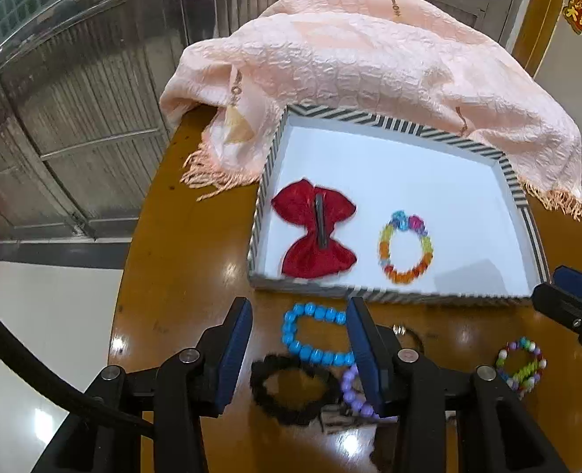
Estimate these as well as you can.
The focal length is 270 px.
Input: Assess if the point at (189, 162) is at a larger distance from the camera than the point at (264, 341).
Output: yes
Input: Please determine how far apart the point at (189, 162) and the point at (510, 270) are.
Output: around 411 mm
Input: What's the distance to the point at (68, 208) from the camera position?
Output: around 960 mm
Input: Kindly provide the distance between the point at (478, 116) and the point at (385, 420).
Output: around 424 mm
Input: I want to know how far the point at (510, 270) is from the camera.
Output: around 243 mm
